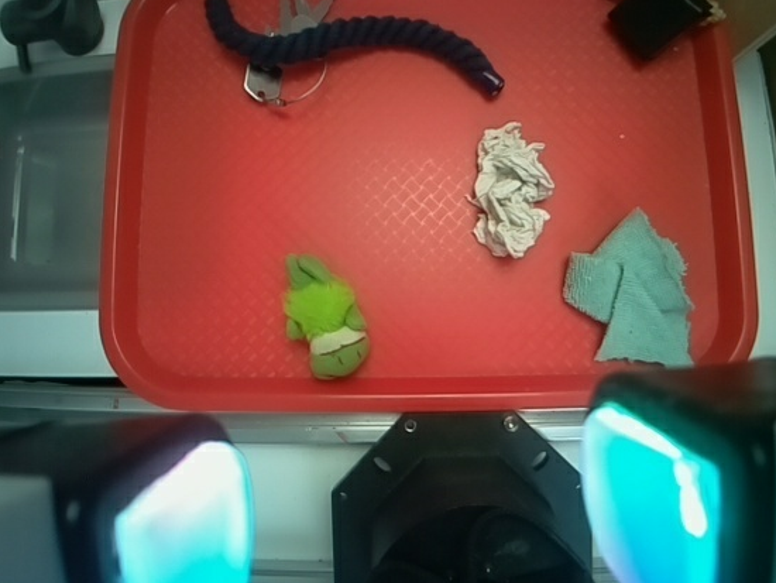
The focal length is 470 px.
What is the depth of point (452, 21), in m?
0.304
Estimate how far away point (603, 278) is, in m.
0.278
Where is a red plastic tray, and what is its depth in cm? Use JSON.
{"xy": [416, 390], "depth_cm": 27.3}
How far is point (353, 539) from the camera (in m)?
0.250
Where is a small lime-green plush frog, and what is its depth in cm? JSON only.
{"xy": [326, 318], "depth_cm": 25.5}
